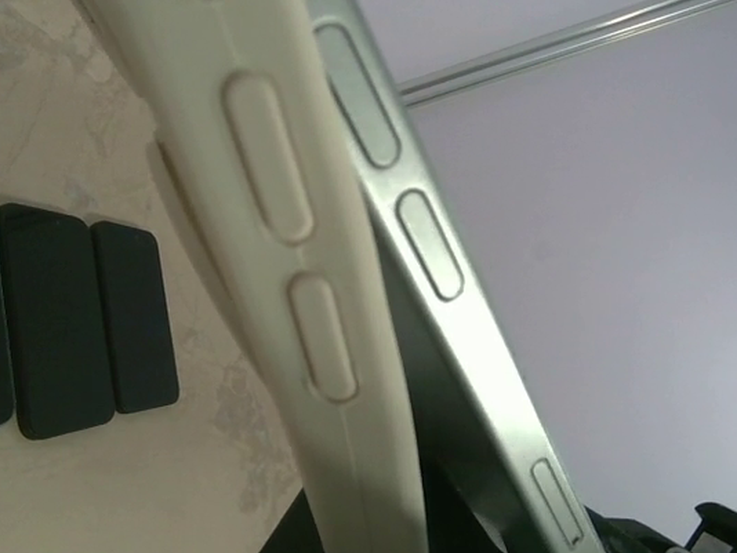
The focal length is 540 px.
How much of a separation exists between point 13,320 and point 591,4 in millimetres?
736

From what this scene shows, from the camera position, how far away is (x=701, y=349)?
68.4 cm

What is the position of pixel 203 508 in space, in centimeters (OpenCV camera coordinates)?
(-14.0, 19.7, 44.9)

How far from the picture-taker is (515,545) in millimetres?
79

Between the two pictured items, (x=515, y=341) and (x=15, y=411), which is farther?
(x=515, y=341)

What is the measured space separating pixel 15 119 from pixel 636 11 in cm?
74.0

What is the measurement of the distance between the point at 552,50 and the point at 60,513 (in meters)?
0.769

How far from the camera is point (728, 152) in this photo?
69.8 cm

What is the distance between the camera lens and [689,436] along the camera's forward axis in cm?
67.7

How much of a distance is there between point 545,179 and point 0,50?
24.84 inches

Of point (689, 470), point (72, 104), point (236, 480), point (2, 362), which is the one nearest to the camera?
point (2, 362)

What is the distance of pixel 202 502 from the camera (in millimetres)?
449

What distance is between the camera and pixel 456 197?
0.786 meters

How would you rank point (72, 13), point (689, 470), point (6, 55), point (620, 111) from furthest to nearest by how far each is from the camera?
1. point (620, 111)
2. point (689, 470)
3. point (72, 13)
4. point (6, 55)

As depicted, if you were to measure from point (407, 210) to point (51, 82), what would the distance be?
0.449 meters

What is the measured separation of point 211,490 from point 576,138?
636 mm

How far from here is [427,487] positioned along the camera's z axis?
0.075 metres

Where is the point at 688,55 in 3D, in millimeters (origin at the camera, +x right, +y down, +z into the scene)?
(427, -294, 720)

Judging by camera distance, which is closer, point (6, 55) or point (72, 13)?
point (6, 55)

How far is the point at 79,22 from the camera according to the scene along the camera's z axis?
1.501 feet

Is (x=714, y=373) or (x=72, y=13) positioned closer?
(x=72, y=13)

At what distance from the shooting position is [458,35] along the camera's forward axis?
71.1 cm

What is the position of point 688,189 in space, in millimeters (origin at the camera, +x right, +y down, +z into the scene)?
(421, -114, 707)
